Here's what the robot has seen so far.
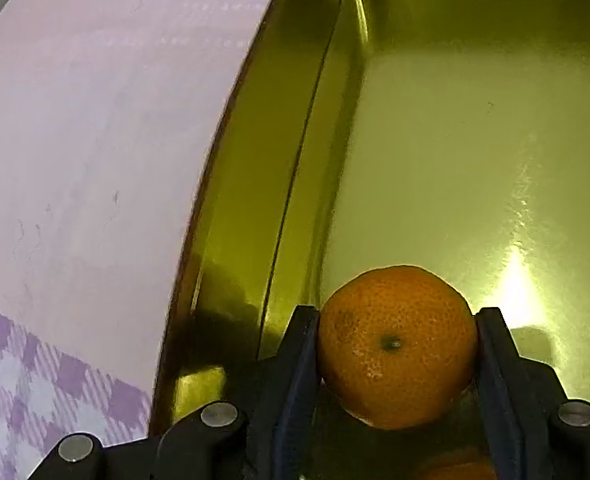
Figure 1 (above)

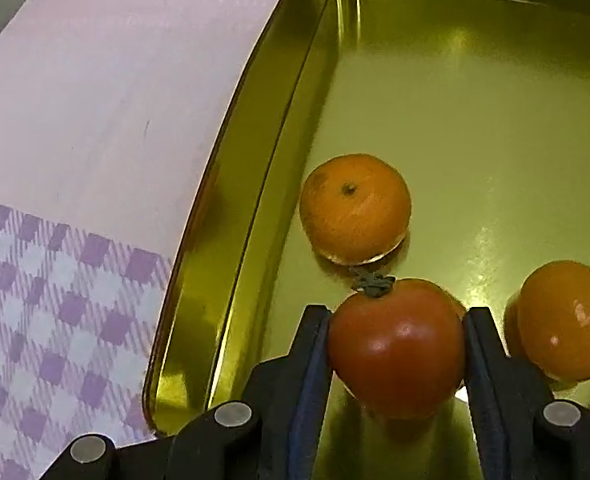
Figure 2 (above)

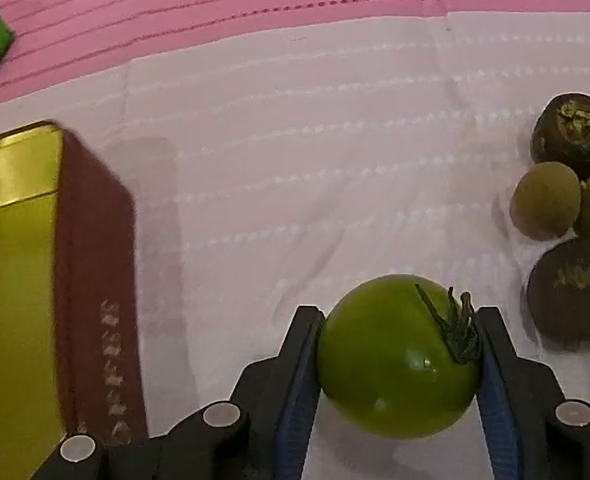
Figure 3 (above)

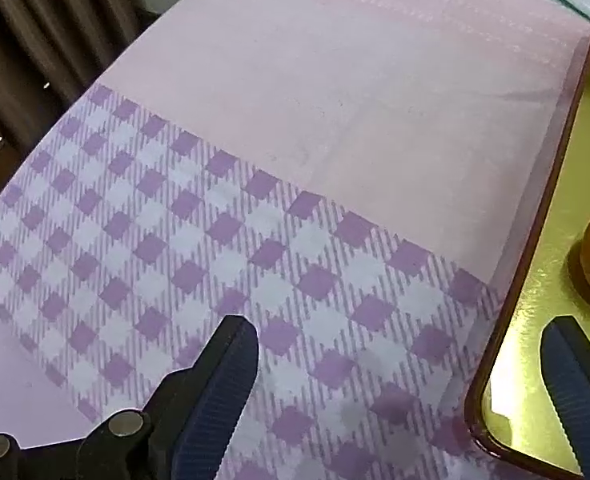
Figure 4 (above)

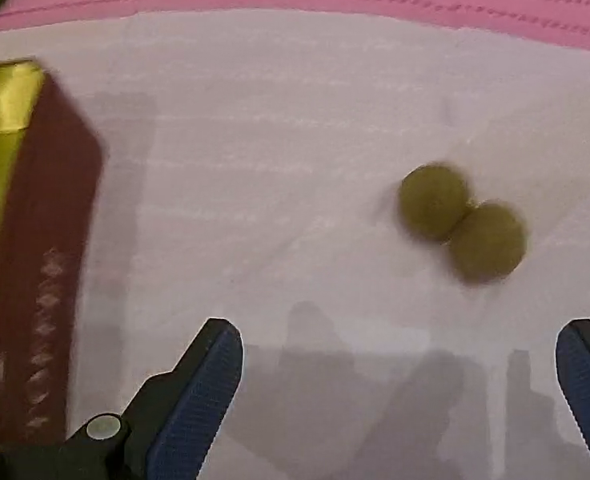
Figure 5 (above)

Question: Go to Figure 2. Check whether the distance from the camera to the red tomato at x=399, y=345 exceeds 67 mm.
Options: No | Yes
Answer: Yes

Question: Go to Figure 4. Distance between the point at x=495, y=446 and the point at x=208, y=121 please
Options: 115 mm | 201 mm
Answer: 201 mm

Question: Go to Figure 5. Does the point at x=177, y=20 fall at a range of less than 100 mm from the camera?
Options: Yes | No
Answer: No

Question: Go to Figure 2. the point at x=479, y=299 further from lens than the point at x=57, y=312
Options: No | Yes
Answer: No

